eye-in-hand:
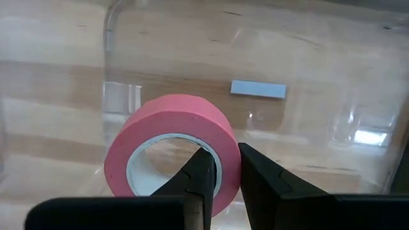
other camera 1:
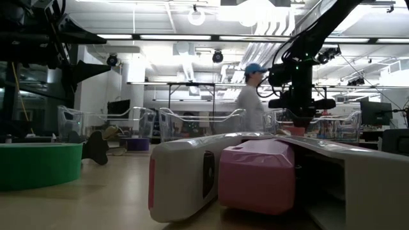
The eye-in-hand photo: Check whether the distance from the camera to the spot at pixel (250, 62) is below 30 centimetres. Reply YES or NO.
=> YES
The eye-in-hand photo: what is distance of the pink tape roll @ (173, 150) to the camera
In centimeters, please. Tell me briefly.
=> Maybe 16.0 centimetres.
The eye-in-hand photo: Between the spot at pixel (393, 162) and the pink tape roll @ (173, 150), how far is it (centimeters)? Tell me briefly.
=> Close to 17.6 centimetres.
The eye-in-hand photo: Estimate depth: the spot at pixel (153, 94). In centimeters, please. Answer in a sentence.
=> It's about 15.1 centimetres away.
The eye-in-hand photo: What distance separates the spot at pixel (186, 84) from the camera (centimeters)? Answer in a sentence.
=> The spot at pixel (186, 84) sits about 14.9 centimetres away.
